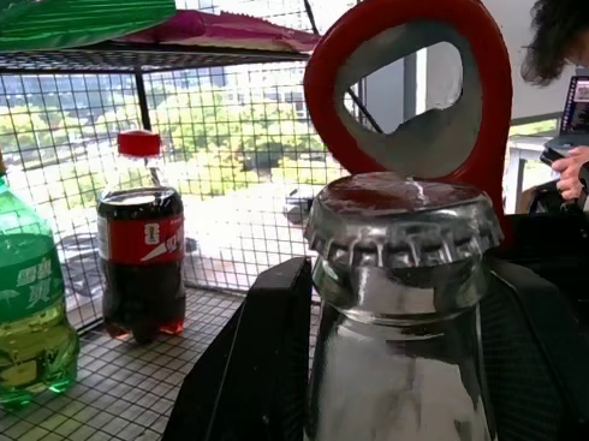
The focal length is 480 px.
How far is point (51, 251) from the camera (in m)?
0.29
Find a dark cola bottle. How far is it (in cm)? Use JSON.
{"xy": [140, 209], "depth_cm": 33.6}
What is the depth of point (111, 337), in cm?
37.0
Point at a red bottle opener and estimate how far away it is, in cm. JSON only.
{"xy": [421, 13], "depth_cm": 8.6}
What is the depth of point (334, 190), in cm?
8.8
